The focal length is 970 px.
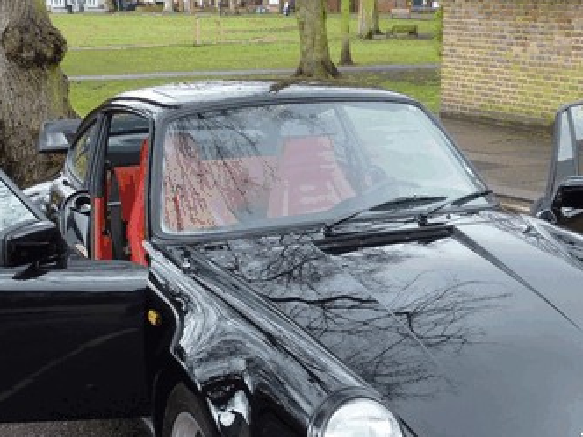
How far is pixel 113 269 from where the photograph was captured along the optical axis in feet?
10.9

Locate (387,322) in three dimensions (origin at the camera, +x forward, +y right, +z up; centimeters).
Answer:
(282, 28, -30)

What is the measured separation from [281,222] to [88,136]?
1525 mm

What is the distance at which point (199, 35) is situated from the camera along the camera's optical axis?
43.6 meters

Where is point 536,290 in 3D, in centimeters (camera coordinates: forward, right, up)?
(305, 78, -23)

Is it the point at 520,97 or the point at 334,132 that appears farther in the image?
the point at 520,97

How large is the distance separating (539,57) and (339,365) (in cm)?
1141

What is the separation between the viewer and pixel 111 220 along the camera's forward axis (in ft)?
13.1

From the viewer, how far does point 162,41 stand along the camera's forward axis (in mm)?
40252

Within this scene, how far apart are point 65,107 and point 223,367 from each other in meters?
7.48

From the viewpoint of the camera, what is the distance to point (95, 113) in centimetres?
458

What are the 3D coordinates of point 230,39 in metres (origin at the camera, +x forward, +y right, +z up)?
(41.61, -2.50, 7.42)

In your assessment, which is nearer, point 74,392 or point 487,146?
point 74,392

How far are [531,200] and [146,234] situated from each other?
5948 millimetres

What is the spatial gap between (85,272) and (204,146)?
688 mm

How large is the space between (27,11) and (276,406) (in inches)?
302

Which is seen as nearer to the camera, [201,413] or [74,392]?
[201,413]

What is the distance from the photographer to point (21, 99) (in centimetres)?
943

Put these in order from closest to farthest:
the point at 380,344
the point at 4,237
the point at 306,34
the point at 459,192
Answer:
the point at 380,344 < the point at 4,237 < the point at 459,192 < the point at 306,34

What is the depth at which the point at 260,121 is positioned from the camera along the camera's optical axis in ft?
12.4

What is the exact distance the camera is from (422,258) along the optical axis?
3228 mm

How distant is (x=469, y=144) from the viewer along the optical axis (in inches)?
488

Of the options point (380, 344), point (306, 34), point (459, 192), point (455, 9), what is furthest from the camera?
point (306, 34)
